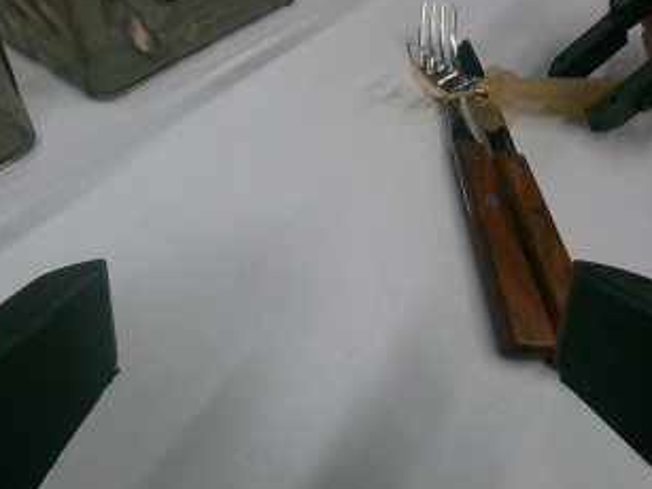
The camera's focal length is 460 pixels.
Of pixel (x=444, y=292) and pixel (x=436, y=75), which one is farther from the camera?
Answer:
Pixel (x=436, y=75)
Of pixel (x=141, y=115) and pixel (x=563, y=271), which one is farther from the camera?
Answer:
Pixel (x=141, y=115)
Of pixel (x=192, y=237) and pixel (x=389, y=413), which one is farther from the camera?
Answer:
Pixel (x=192, y=237)
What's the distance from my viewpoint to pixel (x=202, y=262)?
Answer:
6.0 inches
